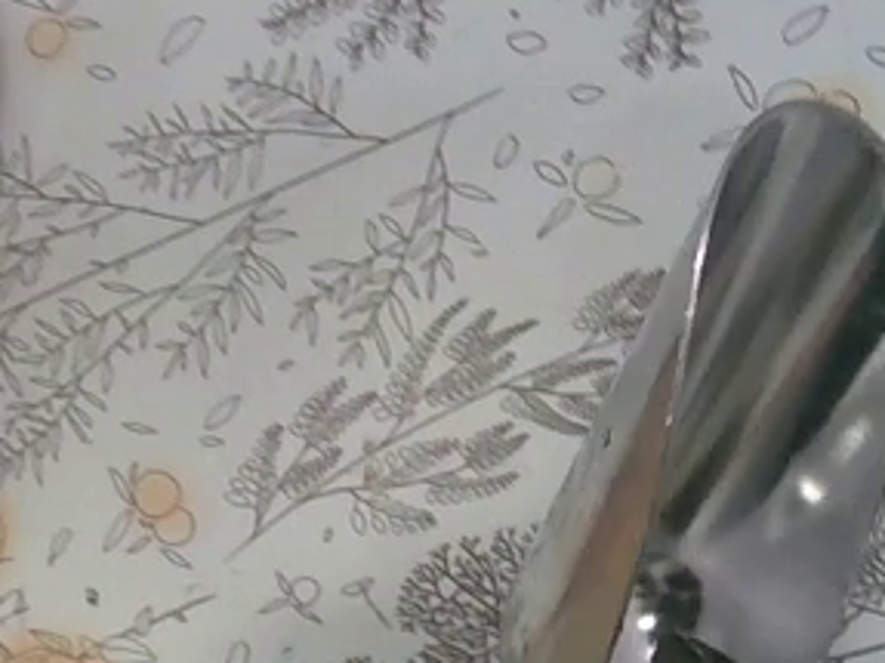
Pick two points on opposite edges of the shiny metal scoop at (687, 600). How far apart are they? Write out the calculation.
Actual size ≈ 5.0 cm
Edge pixels: (537, 540), (823, 656)
Apparent size = sqrt((823 - 537)^2 + (656 - 540)^2) = 309 px
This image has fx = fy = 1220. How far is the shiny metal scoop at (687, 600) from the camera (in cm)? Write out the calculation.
Distance from the camera = focal length * actual size / apparent size = 1220 * 5.0 / 309 = 19.7 cm
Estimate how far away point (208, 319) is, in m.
0.25
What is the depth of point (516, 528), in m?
0.23
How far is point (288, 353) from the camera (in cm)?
24.3
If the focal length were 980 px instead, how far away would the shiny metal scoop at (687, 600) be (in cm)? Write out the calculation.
Distance from the camera = focal length * actual size / apparent size = 980 * 5.0 / 309 = 15.9 cm
